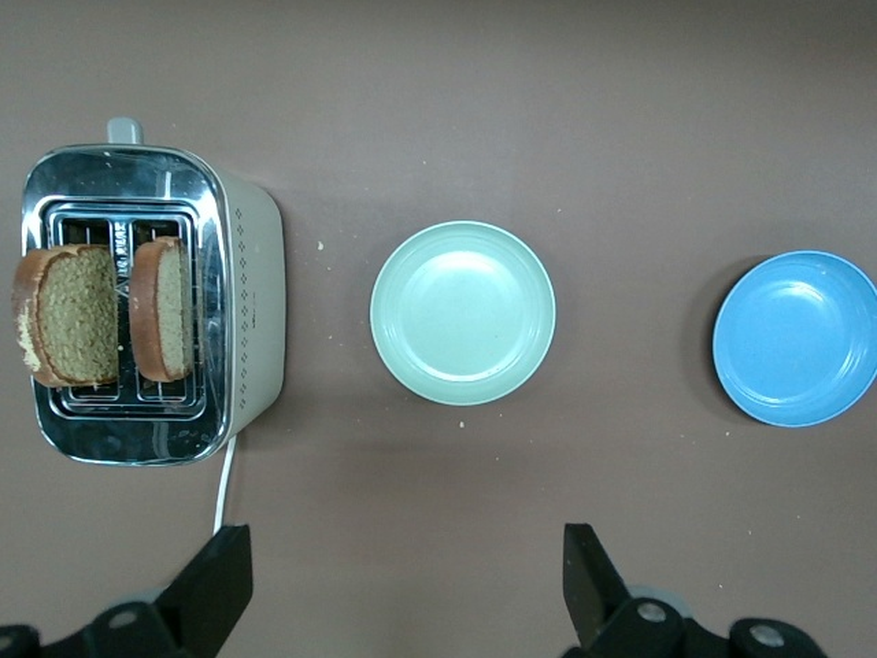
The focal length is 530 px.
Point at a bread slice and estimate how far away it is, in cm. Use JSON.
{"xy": [65, 284], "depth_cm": 37.6}
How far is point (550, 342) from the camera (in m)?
0.575
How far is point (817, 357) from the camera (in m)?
0.596
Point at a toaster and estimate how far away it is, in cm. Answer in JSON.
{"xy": [119, 192], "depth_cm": 39.0}
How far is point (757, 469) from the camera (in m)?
0.622
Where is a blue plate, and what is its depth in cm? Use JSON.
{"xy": [796, 325], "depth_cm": 59.3}
